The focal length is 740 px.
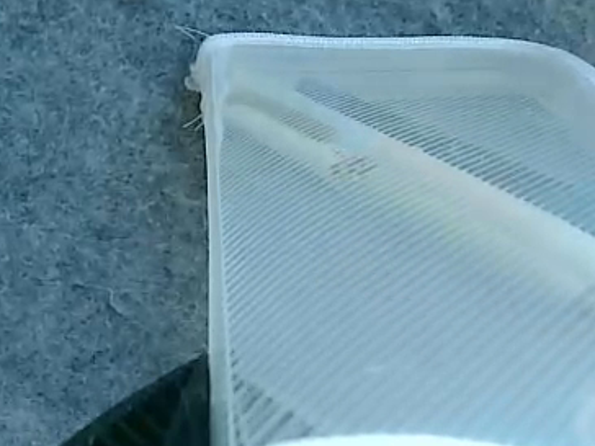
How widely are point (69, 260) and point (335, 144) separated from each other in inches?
3.91

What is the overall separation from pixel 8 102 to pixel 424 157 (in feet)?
0.461

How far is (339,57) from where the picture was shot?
9.74 inches

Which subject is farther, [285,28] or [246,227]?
[285,28]

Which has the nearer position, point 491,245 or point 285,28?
point 491,245

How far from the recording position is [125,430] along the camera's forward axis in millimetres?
115

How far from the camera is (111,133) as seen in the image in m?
0.253

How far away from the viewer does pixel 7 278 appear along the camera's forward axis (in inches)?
9.88

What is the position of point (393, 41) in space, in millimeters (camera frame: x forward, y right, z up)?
(253, 31, 60)

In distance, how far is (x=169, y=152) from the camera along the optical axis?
25.4cm

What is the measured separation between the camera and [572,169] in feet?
0.794

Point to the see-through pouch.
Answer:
(414, 353)

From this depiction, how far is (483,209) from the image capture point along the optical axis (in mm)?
237

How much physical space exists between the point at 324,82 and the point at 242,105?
0.027 metres

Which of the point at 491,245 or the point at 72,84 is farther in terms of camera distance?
the point at 72,84

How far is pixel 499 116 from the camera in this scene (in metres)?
0.245

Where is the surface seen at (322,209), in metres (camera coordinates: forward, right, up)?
(0.231, 0.008, 0.004)
